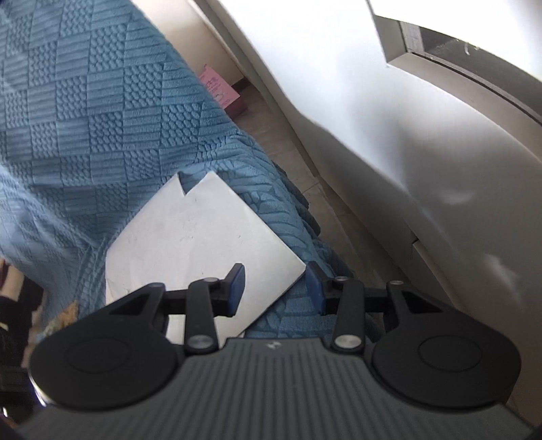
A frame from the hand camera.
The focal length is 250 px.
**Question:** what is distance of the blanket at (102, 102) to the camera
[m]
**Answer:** 0.247 m.

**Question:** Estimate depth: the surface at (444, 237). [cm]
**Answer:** 17.3 cm.

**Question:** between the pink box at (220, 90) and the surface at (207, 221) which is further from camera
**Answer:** The pink box at (220, 90).

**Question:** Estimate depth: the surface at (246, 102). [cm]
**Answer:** 117.1 cm.

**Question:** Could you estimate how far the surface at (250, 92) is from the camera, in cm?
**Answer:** 123.0 cm.

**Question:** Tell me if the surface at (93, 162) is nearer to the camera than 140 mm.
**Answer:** No.

